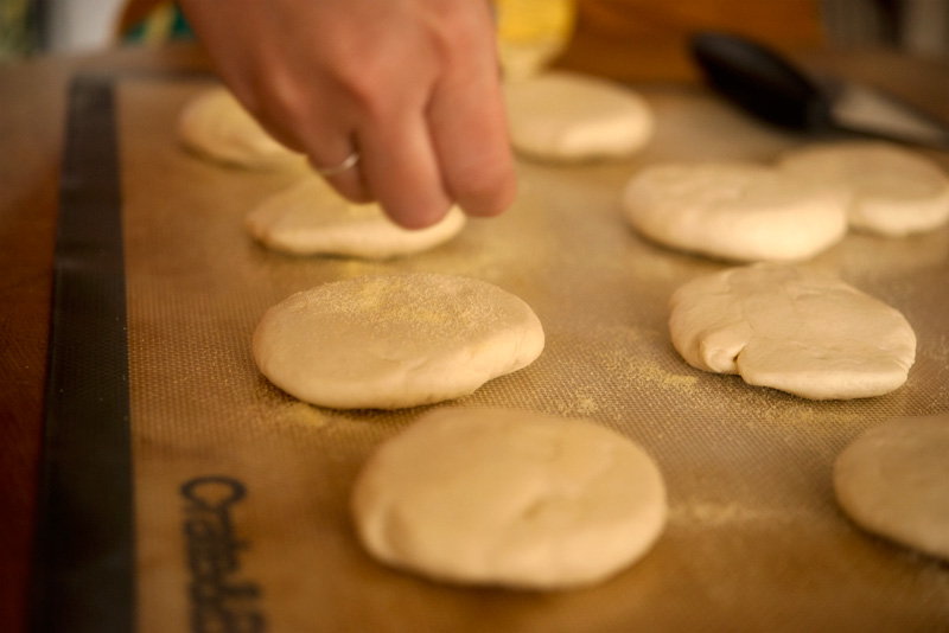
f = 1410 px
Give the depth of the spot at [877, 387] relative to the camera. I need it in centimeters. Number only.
46.2

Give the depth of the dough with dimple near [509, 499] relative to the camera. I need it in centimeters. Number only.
38.4

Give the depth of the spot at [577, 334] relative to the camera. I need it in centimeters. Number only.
50.2

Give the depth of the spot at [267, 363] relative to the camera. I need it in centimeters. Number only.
45.2

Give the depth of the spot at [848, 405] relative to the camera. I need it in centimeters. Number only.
46.4

